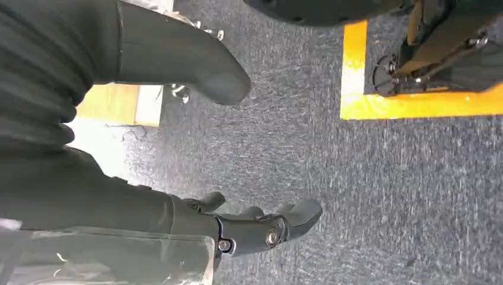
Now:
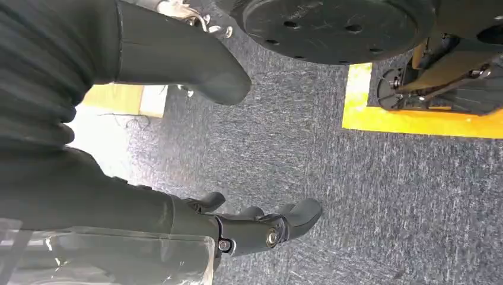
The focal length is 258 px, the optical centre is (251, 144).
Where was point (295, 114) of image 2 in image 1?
[292, 110]
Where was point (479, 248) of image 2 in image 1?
[490, 226]
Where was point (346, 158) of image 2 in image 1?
[347, 149]
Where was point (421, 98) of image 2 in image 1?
[418, 80]
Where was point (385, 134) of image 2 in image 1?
[384, 121]
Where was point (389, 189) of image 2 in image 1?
[393, 176]
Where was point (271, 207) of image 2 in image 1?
[275, 206]
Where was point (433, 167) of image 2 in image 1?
[435, 149]
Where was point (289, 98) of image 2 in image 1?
[284, 94]
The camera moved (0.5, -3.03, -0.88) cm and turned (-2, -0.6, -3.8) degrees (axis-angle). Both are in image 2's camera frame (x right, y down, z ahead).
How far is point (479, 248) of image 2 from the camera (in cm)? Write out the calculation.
In image 1: (490, 226)
Lens distortion: small
Corrected for the turn = (490, 226) rotated by (2, 0.6, 3.8) degrees = (487, 233)
Parallax in y = 233 - 248 = -15 px
Pixels from centre = 233 - 144 = 89 px
Depth = (focal length · move down - pixels from centre · move ahead) / parallax = (258 · (-3.03) - 89 · (-0.88)) / (-15) = (-781.74 - (-78.32)) / (-15) = -703.42 / (-15) = 46.9 cm
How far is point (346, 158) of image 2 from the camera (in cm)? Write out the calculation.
In image 1: (347, 149)
Lens distortion: small
Corrected for the turn = (347, 149) rotated by (2, 0.6, 3.8) degrees = (350, 146)
Parallax in y = 146 - 158 = -12 px
Pixels from centre = 146 - 144 = 2 px
Depth = (focal length · move down - pixels from centre · move ahead) / parallax = (258 · (-3.03) - 2 · (-0.88)) / (-12) = (-781.74 - (-1.76)) / (-12) = -779.98 / (-12) = 65.0 cm
